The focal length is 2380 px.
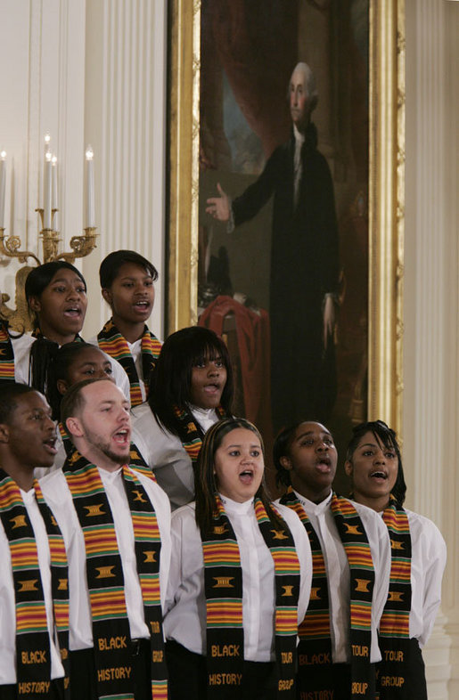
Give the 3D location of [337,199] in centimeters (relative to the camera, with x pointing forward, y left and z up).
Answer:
(1684, -76, 106)

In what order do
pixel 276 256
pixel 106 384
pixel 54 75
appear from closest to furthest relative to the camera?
pixel 106 384 < pixel 54 75 < pixel 276 256

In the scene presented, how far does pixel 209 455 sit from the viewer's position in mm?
9727

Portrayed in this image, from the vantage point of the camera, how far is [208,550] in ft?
31.1

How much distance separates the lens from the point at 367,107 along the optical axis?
675 inches

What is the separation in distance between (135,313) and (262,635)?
240 cm

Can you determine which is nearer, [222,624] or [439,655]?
[222,624]

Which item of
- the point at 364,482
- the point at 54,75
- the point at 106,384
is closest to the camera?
the point at 106,384

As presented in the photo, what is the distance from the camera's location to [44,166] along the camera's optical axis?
43.8ft

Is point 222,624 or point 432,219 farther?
point 432,219

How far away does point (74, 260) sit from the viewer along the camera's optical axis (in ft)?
43.5

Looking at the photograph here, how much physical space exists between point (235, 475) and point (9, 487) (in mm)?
1457

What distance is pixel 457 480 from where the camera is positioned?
17969mm

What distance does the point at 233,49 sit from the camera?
15.8 meters

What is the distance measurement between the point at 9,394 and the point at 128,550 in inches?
28.9

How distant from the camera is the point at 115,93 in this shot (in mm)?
14414

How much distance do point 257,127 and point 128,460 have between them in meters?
6.97

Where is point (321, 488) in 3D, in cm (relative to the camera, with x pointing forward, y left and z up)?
(1083, -42, -63)

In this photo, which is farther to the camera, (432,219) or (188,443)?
(432,219)

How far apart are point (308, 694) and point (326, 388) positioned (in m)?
6.36

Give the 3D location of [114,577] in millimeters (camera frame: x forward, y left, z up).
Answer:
(8672, 419, -829)

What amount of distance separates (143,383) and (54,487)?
2.58 metres

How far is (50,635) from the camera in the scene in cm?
820
